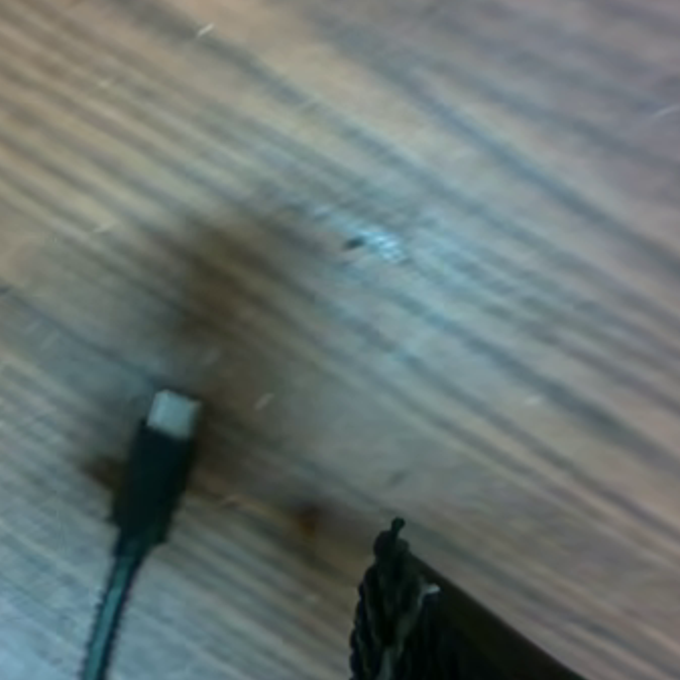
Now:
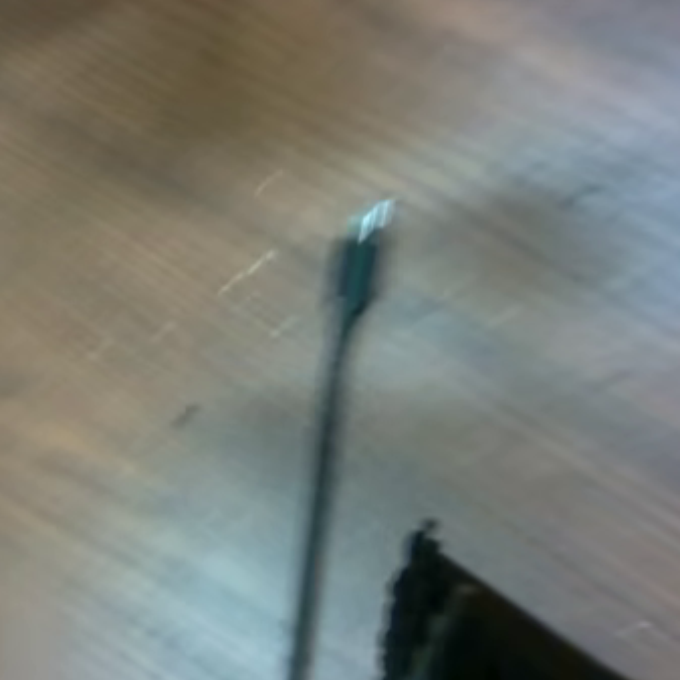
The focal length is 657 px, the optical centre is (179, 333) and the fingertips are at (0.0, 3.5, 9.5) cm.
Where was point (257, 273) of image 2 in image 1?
out of view
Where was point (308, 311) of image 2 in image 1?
[6, 392]
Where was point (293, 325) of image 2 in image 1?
out of view
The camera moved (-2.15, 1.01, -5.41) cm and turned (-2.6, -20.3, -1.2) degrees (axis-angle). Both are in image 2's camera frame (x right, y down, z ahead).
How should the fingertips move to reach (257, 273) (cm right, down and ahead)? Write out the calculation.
Same point in image 1: out of view, so can't triangulate
Estimated depth ≈ 19.5 cm
Right of the camera = (x - centre x) × depth / focal length = (257 - 179) × 19.5 / 657 = 2.3 cm
Down from the camera = (y - centre y) × depth / focal length = (273 - 333) × 19.5 / 657 = -1.8 cm
From the fingertips = (right, down, depth) - fingertips = (2.3, -1.8, 19.5) - (0.0, 3.5, 9.5) = (2.3, -5.3, 10.0) cm
Would closing now pinch that exact spot? no
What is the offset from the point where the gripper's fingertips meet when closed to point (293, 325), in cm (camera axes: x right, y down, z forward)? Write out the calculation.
Same point in image 1: out of view, so can't triangulate
Estimated depth ≈ 19.1 cm
Right of the camera = (x - centre x) × depth / focal length = (293 - 179) × 19.1 / 657 = 3.3 cm
Down from the camera = (y - centre y) × depth / focal length = (325 - 333) × 19.1 / 657 = -0.2 cm
From the fingertips = (right, down, depth) - fingertips = (3.3, -0.2, 19.1) - (0.0, 3.5, 9.5) = (3.3, -3.7, 9.6) cm
Would closing now pinch that exact spot? no
